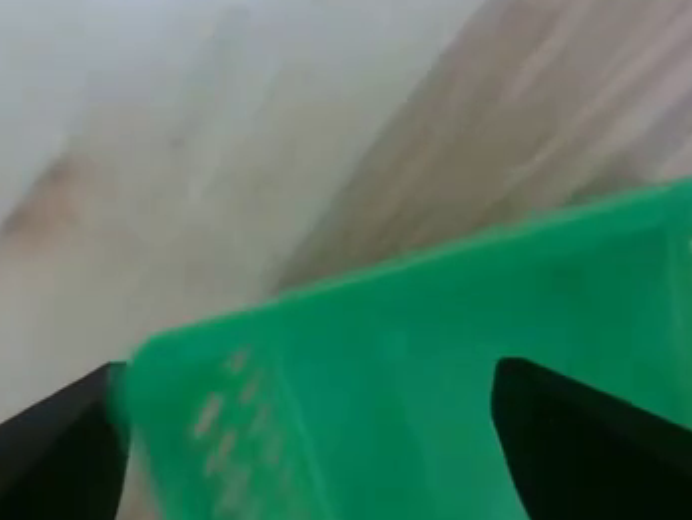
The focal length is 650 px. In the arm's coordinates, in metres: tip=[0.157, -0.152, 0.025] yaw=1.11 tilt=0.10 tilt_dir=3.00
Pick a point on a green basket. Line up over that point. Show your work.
Green basket: at (690, 292)
Spot straight below the gripper: (302, 312)
Gap right in the image ≈ 0.088 m
Gap up in the image ≈ 0.006 m
Image right, in the arm's axes = (cos(yaw), sin(yaw)) = (cos(1.11), sin(1.11)) = (0.445, 0.896)
Image up, in the arm's axes = (-sin(yaw), cos(yaw)) = (-0.896, 0.445)
Move = gap right × image right + gap up × image up = 0.088 × (0.445, 0.896) + 0.006 × (-0.896, 0.445) = (0.034, 0.082) m
Goal = tip + move = (0.157, -0.152) + (0.034, 0.082) = (0.191, -0.070) m
Length of the move = √(0.034² + 0.082²) = 0.089 m
Already lined up (within 0.02 m)? 0.089 ≥ 0.02, so no
